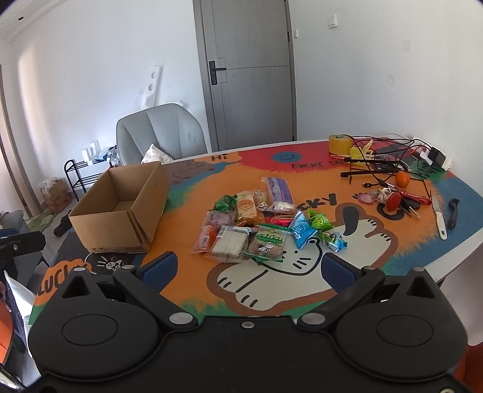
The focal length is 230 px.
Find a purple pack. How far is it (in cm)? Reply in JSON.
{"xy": [279, 193], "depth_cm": 46.0}
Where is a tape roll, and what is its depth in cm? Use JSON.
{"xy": [339, 144], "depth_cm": 66.6}
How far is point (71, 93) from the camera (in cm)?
159.6
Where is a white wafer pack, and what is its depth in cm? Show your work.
Location: (229, 243)
Edges: (215, 240), (246, 247)
Size in pixels = sqrt((246 - 215)**2 + (247 - 240)**2) = 32 px
Physical size ~ 5.4 cm
Depth = focal length * physical size / size in pixels = 230 * 5.4 / 32 = 38.8 cm
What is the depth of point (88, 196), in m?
0.41
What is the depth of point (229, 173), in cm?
63.0
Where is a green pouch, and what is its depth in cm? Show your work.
Location: (224, 202)
Edges: (214, 203), (236, 203)
Size in pixels = 236 - 214 = 22 px
Physical size ~ 4.6 cm
Depth = focal length * physical size / size in pixels = 230 * 4.6 / 22 = 48.1 cm
